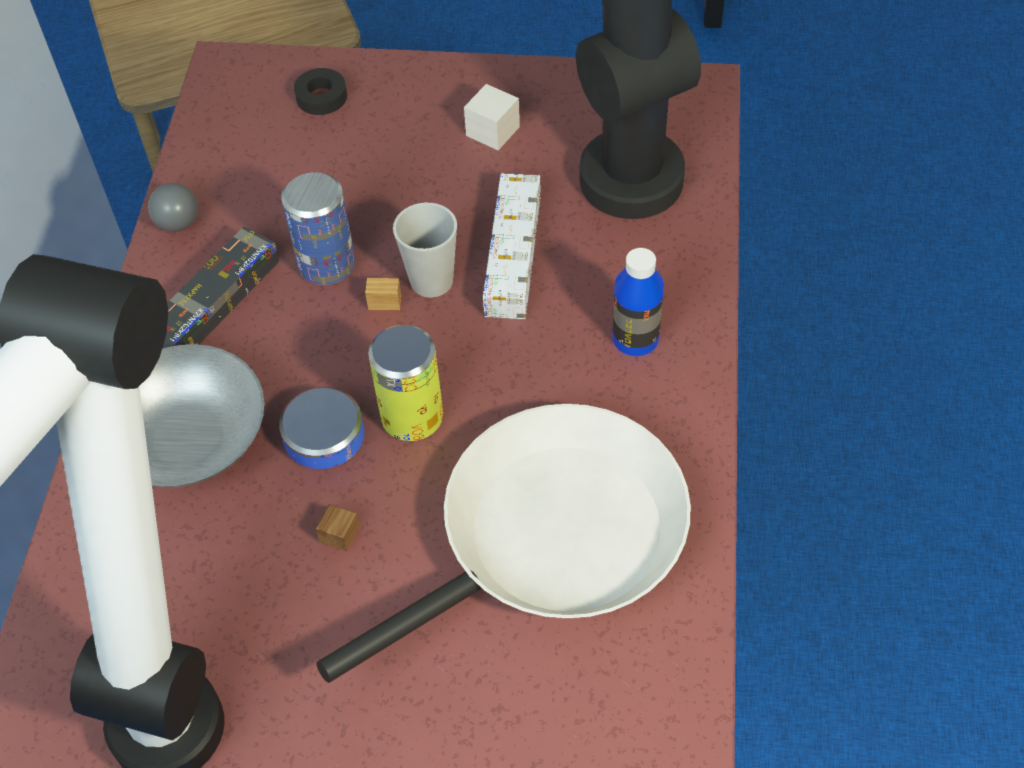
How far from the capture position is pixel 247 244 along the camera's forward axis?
158.9 cm

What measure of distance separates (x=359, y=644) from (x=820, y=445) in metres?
1.44

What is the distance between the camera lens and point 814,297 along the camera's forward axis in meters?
2.71

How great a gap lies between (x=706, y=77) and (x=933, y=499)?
1.02m

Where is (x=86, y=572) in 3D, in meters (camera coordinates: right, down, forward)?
(-0.333, 0.148, 1.101)

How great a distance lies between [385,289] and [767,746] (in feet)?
3.55

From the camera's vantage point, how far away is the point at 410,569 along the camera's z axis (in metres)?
1.39

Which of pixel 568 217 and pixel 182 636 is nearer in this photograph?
pixel 182 636

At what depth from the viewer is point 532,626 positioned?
1.35 m

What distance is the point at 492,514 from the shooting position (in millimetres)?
1414

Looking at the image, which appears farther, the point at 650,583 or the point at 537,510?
the point at 537,510

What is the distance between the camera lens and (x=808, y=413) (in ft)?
8.40

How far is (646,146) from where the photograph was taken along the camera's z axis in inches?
62.09

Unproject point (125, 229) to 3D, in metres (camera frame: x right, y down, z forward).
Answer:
(-0.789, -0.316, 2.871)

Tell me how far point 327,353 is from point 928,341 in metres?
1.48

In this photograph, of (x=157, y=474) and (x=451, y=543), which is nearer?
(x=451, y=543)

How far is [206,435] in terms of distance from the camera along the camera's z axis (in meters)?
1.48
